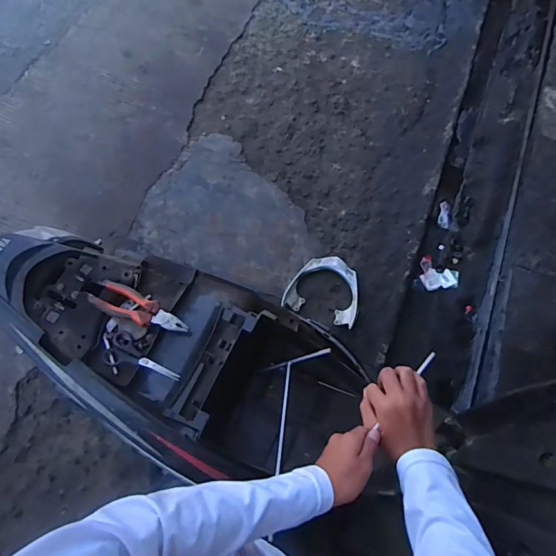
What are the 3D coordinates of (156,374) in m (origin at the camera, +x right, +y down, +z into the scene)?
(-0.209, 0.166, 0.700)

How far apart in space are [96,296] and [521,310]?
1.316 m

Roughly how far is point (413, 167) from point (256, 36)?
102.4 centimetres

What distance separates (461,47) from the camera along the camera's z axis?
1849 millimetres

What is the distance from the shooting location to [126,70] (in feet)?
6.302

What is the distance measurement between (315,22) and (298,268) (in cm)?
130.0

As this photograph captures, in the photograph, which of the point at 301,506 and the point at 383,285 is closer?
the point at 301,506

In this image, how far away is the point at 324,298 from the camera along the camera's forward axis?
4.871 feet

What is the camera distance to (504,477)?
1.720 feet

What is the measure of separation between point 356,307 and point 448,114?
37.80 inches

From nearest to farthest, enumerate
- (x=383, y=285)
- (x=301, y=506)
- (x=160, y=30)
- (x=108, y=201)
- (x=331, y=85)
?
(x=301, y=506), (x=383, y=285), (x=108, y=201), (x=331, y=85), (x=160, y=30)

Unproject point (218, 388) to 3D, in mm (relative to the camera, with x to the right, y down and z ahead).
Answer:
(-118, 219, 812)

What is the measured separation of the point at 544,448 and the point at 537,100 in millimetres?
1711

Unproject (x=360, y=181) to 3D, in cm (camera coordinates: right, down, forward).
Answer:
(33.1, -38.8, 165.0)

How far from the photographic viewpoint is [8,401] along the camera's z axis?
4.425ft

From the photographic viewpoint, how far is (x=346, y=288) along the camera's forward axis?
4.853 ft

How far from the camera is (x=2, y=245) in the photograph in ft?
2.274

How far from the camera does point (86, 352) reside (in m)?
0.706

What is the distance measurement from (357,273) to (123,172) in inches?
41.53

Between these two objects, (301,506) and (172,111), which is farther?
(172,111)

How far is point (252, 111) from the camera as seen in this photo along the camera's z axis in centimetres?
181.5

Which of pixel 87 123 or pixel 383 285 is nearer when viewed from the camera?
pixel 383 285

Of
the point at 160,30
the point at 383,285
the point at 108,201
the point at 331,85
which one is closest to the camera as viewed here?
the point at 383,285
